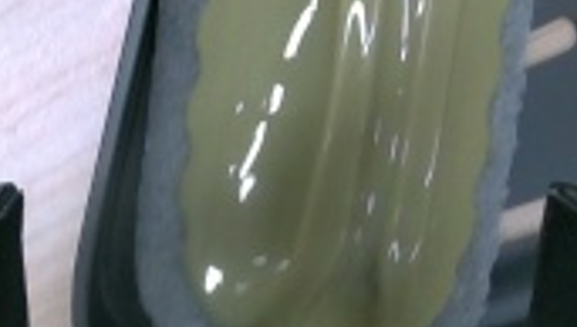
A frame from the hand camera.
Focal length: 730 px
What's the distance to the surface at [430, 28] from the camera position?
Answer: 5.4 in.
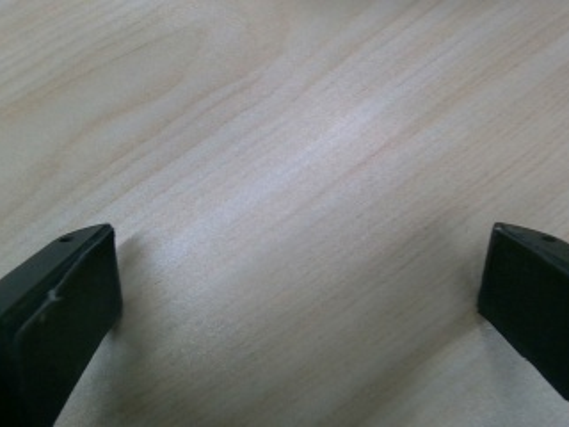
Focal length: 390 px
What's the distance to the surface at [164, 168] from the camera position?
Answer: 4.1 in.
